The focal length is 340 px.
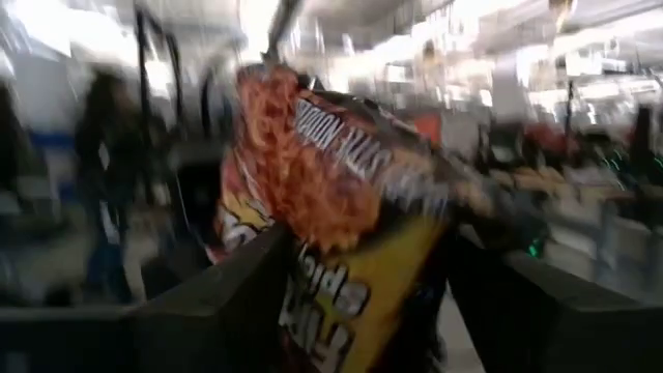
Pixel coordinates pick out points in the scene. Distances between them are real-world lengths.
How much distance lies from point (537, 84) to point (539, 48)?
0.39 meters

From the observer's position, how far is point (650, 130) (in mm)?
2799

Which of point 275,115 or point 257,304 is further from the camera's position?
point 275,115

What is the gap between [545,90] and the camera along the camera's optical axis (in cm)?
358.4

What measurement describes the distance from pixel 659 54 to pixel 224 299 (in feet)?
14.65

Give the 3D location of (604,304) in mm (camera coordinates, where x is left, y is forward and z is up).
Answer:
(-46, 55, -20)

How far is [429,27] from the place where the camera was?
13.105 ft

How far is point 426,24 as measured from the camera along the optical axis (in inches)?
157.50

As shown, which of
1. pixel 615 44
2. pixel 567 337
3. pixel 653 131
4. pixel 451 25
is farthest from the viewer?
pixel 451 25

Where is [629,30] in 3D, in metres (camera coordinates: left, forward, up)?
(-2.903, 3.230, 1.500)

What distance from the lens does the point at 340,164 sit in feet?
0.31

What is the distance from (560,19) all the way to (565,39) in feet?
0.72

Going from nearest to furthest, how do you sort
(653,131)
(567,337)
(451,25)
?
(567,337) < (653,131) < (451,25)

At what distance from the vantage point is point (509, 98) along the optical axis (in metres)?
3.76

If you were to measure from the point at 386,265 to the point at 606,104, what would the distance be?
14.103 feet

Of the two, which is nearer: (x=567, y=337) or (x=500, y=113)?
(x=567, y=337)

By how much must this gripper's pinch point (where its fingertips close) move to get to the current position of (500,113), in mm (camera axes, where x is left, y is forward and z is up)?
(-1936, 3693, 838)

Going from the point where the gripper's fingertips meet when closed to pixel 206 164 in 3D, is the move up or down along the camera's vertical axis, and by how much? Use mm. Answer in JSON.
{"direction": "up", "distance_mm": 33}

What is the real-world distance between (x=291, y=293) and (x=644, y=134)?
3.84m

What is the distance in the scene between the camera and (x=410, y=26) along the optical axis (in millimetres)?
4057

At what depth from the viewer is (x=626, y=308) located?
0.156 feet

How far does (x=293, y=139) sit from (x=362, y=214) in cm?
3.3

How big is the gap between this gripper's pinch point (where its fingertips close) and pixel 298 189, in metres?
0.03

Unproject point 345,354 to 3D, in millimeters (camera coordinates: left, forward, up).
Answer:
(-4, 91, -46)

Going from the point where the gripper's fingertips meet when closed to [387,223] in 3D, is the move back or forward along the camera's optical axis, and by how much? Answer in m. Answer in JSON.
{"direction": "back", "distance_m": 0.023}

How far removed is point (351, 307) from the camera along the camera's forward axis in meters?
0.09

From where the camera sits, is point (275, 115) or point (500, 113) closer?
point (275, 115)
